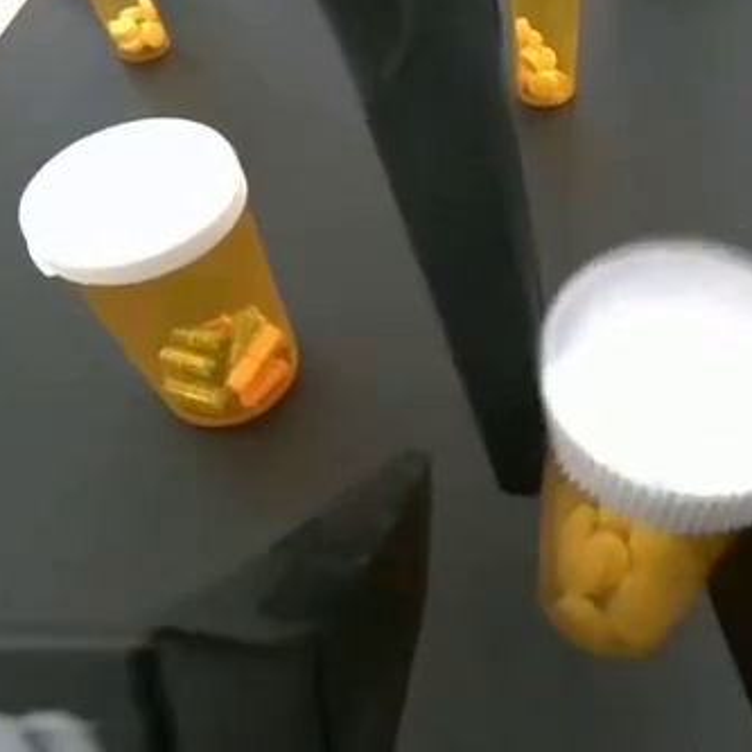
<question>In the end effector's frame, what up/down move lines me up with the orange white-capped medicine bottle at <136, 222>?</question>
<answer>2.8 centimeters up.</answer>
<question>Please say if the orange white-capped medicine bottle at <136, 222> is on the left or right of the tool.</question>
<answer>Left.</answer>
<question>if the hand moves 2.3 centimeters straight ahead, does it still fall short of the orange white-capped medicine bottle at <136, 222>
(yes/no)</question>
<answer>Yes.</answer>
